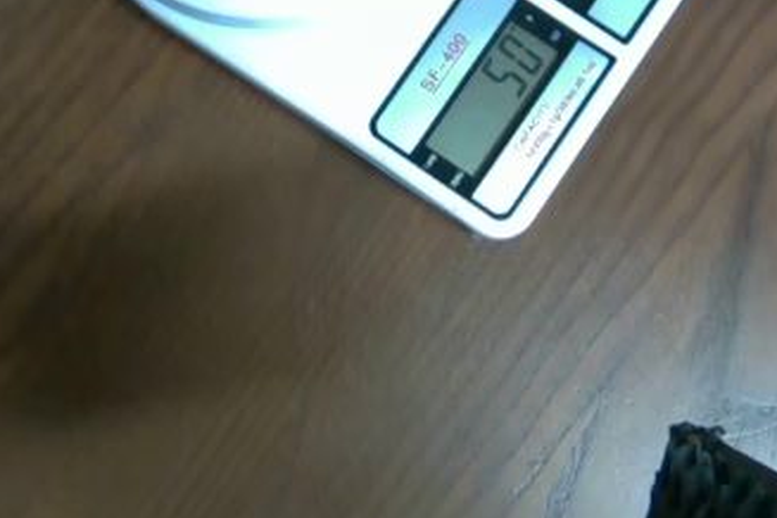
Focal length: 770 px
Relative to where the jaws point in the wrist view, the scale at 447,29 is 1.3 centimeters up.
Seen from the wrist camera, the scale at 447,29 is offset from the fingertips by 5.1 centimeters to the right.
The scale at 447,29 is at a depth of 25.8 centimeters.
